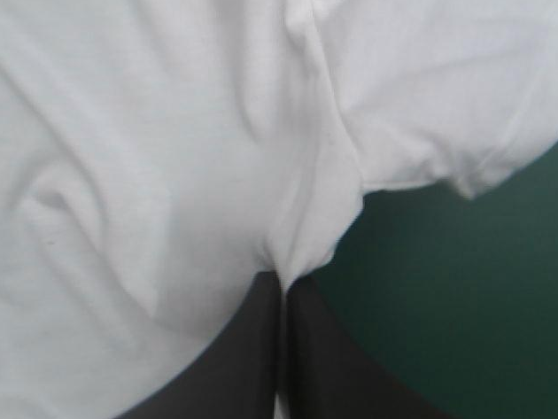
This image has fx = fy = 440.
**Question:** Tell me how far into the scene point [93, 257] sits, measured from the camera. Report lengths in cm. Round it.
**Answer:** 21 centimetres

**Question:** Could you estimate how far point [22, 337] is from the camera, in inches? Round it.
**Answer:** 9 inches

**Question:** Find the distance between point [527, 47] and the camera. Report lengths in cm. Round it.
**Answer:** 16 centimetres

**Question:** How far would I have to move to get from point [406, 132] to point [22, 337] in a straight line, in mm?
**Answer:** 216 millimetres

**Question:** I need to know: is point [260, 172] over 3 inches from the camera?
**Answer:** yes

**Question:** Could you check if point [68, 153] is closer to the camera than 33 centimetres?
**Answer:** yes

